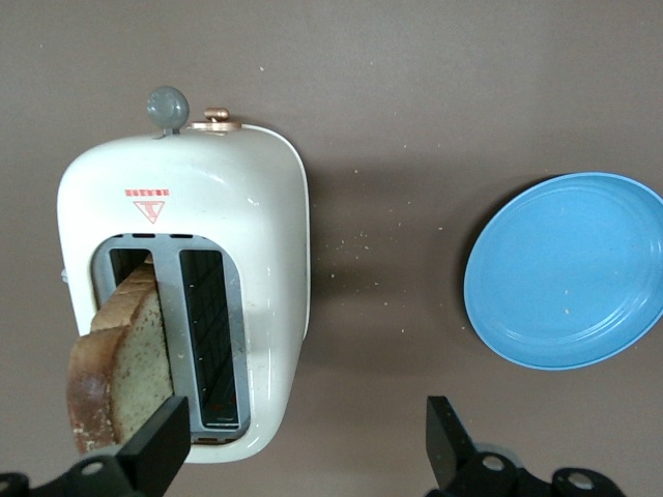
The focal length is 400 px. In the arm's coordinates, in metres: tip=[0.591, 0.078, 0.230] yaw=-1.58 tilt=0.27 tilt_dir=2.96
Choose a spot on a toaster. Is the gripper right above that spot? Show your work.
Toaster: at (205, 197)
Where the gripper would land: (334, 231)
Error right in the image ≈ -0.062 m
Error up in the image ≈ 0.070 m
Image right, in the arm's axes = (cos(yaw), sin(yaw)) = (cos(-1.58), sin(-1.58)) = (-0.009, -1.000)
Image up, in the arm's axes = (-sin(yaw), cos(yaw)) = (1.000, -0.009)
Move = error right × image right + error up × image up = -0.062 × (-0.009, -1.000) + 0.070 × (1.000, -0.009) = (0.071, 0.061) m
New position = tip + move = (0.591, 0.078) + (0.071, 0.061) = (0.662, 0.139) m
Length of the move = √(0.071² + 0.061²) = 0.094 m
Lined up (within 0.02 m)? 0.094 ≥ 0.02, so no
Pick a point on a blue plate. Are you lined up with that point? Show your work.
Blue plate: at (565, 269)
Where the gripper would land: (334, 231)
Error right in the image ≈ 0.223 m
Error up in the image ≈ -0.041 m
Image right, in the arm's axes = (cos(yaw), sin(yaw)) = (cos(-1.58), sin(-1.58)) = (-0.009, -1.000)
Image up, in the arm's axes = (-sin(yaw), cos(yaw)) = (1.000, -0.009)
Move = error right × image right + error up × image up = 0.223 × (-0.009, -1.000) + (-0.041) × (1.000, -0.009) = (-0.043, -0.223) m
New position = tip + move = (0.591, 0.078) + (-0.043, -0.223) = (0.548, -0.145) m
Length of the move = √((-0.043)² + (-0.223)²) = 0.227 m
Lined up (within 0.02 m)? 0.227 ≥ 0.02, so no
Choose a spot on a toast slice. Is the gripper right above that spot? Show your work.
Toast slice: at (118, 382)
Where the gripper would land: (334, 231)
Error right in the image ≈ -0.097 m
Error up in the image ≈ -0.010 m
Image right, in the arm's axes = (cos(yaw), sin(yaw)) = (cos(-1.58), sin(-1.58)) = (-0.009, -1.000)
Image up, in the arm's axes = (-sin(yaw), cos(yaw)) = (1.000, -0.009)
Move = error right × image right + error up × image up = -0.097 × (-0.009, -1.000) + (-0.010) × (1.000, -0.009) = (-0.009, 0.097) m
New position = tip + move = (0.591, 0.078) + (-0.009, 0.097) = (0.582, 0.175) m
Length of the move = √((-0.009)² + 0.097²) = 0.097 m
Lined up (within 0.02 m)? 0.097 ≥ 0.02, so no
